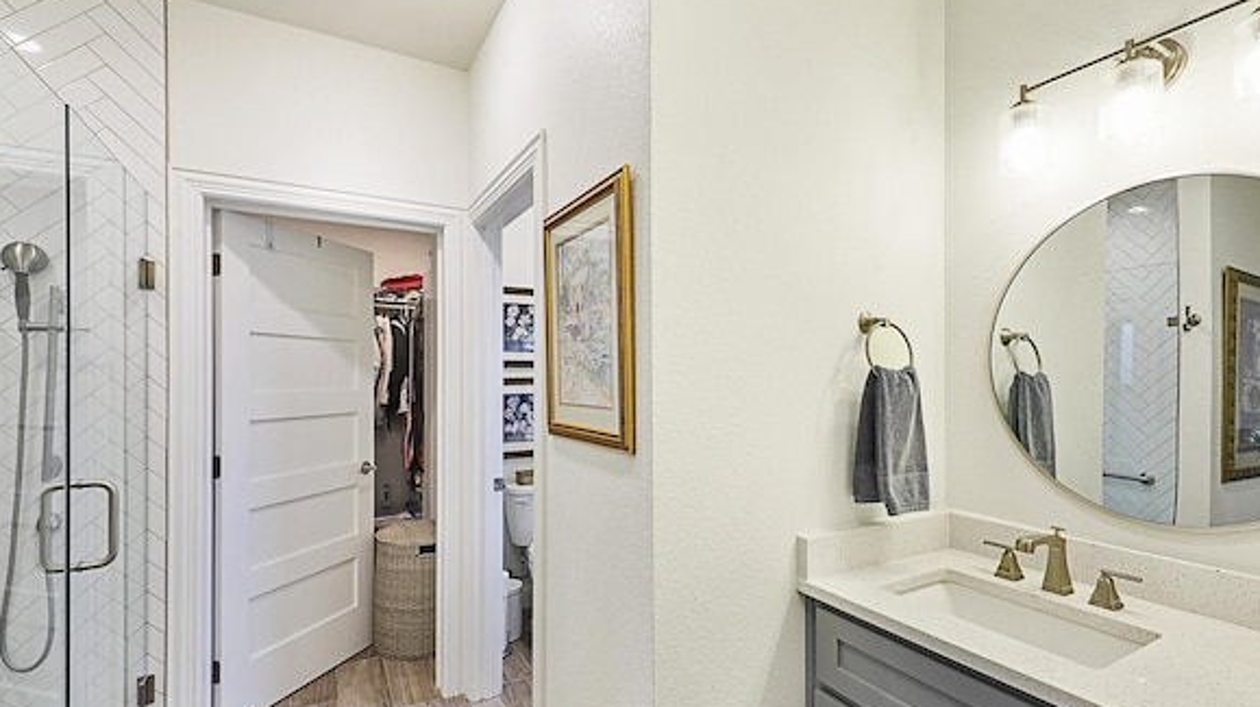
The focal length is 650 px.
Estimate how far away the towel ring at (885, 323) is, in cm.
164.4
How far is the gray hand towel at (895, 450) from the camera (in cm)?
156.0
